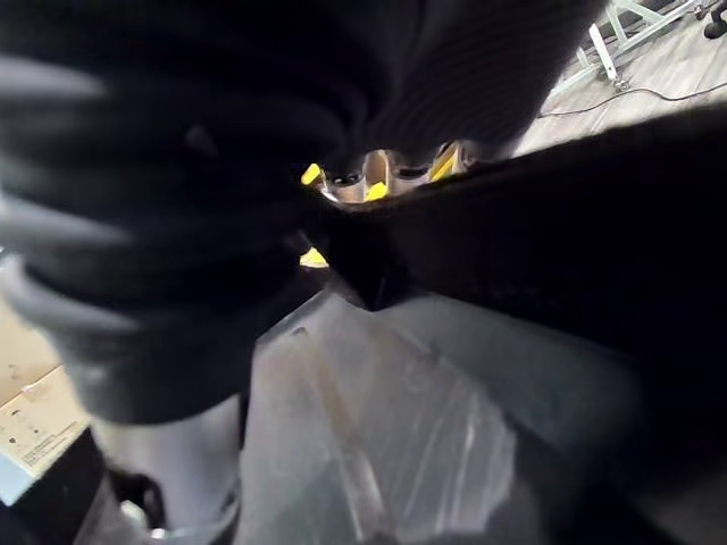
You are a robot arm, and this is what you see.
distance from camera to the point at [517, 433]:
10cm
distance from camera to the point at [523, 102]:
8cm
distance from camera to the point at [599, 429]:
9cm
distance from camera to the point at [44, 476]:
6cm
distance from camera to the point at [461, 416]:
11cm
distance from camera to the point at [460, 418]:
11cm
